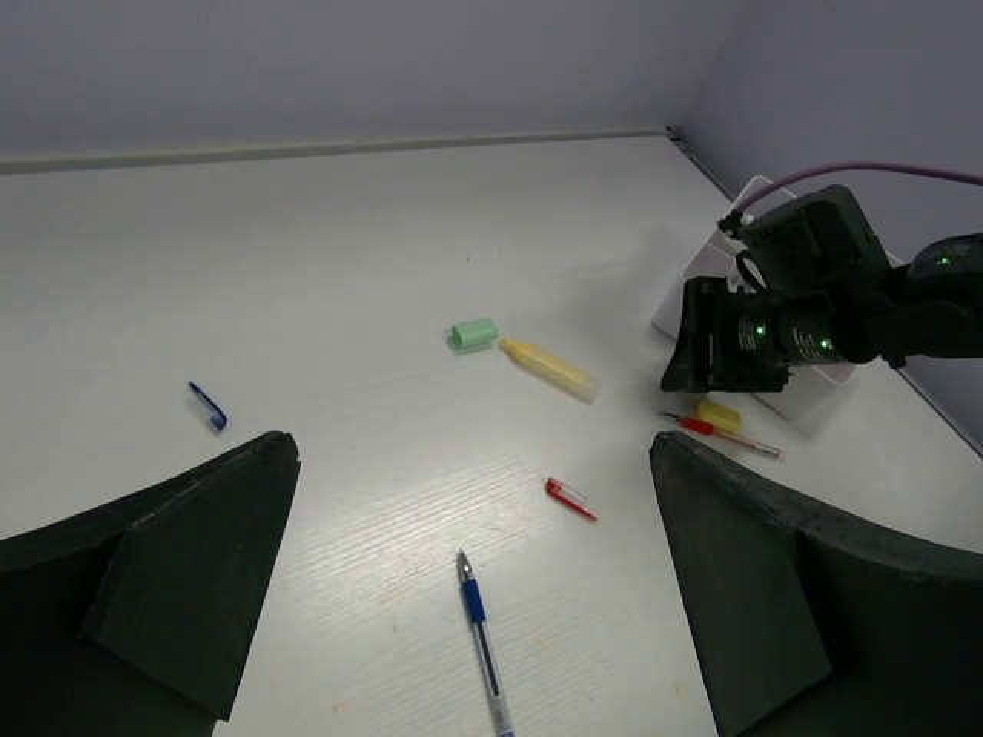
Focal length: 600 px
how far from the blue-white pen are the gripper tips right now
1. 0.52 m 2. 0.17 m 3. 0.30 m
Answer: 3.
